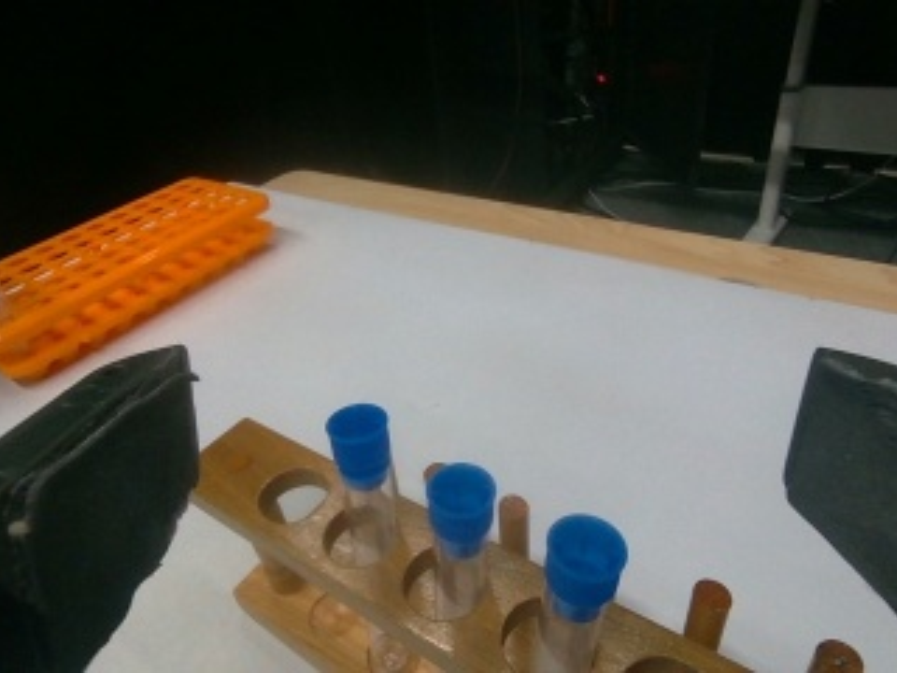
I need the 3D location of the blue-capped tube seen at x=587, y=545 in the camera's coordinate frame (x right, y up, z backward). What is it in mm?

(34, -44, -128)

